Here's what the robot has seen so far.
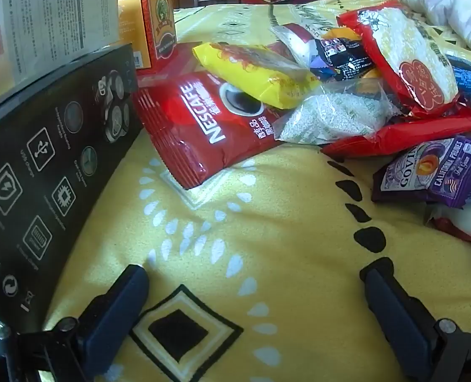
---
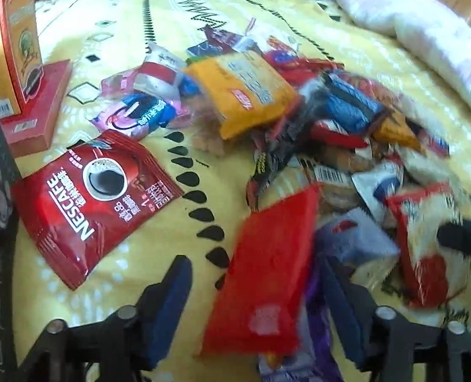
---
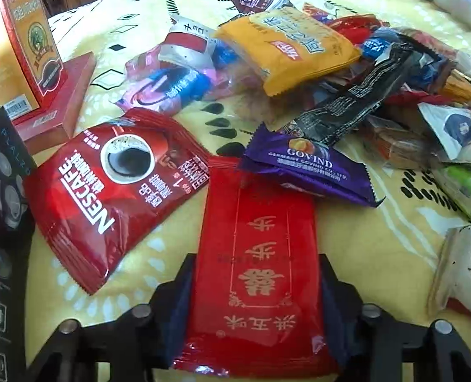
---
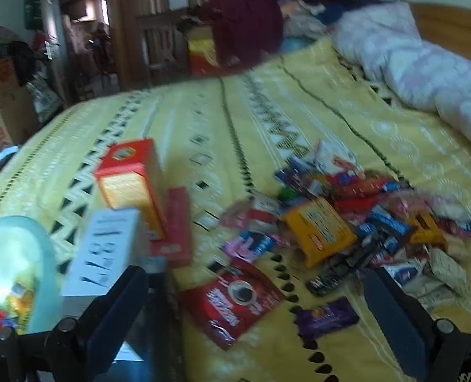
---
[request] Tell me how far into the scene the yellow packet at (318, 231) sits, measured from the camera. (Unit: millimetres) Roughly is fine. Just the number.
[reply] 313
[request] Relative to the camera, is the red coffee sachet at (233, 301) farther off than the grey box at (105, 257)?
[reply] yes
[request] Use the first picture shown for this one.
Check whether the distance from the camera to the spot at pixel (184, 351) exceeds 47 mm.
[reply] yes
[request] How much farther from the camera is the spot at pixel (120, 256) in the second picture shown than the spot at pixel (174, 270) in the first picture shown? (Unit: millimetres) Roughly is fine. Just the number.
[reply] 41
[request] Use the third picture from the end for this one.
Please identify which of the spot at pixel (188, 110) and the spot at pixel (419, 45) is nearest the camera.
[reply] spot at pixel (188, 110)
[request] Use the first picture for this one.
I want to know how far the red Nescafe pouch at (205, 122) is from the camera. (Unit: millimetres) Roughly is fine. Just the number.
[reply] 146
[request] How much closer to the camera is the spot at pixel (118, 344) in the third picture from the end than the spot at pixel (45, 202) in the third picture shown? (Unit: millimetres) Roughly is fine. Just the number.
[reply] 60
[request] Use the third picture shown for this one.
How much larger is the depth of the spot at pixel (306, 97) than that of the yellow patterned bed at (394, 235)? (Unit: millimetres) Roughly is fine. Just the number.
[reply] 51
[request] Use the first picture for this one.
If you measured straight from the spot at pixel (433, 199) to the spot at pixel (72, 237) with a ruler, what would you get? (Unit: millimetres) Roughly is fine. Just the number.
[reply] 181
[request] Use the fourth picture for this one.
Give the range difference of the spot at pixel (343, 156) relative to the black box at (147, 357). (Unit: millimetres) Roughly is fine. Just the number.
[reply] 303
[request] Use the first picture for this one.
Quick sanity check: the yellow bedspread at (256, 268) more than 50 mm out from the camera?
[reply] yes
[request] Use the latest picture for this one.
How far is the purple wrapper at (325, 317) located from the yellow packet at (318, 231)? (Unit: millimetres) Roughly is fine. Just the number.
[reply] 109
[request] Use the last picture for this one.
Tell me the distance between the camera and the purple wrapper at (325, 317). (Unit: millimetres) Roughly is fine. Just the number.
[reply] 264
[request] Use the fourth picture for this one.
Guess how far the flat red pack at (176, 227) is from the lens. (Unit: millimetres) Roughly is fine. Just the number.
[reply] 395
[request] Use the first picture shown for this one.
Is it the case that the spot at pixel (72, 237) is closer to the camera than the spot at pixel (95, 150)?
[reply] yes
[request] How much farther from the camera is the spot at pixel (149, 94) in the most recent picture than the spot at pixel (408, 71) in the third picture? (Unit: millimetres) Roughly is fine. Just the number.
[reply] 892
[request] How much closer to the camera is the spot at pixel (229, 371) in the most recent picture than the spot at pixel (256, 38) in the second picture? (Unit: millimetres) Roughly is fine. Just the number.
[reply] 120
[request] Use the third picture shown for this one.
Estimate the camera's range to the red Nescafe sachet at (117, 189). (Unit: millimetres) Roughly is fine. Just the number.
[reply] 125
